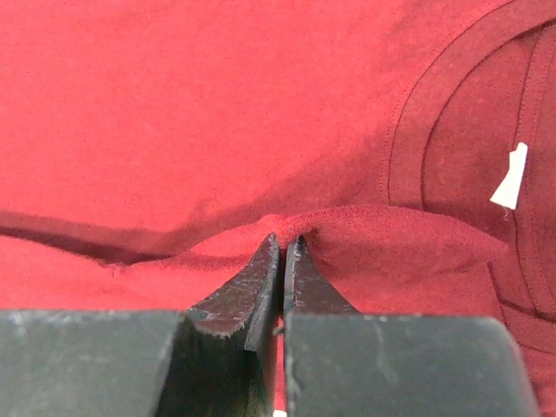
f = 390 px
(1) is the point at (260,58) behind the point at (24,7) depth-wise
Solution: no
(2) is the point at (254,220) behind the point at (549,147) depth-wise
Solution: yes
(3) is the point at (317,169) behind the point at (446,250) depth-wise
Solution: yes
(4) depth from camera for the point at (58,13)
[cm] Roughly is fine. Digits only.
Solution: 27
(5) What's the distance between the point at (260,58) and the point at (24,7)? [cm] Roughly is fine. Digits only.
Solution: 18
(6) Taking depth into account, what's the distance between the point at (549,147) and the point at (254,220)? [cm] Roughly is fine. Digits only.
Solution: 17
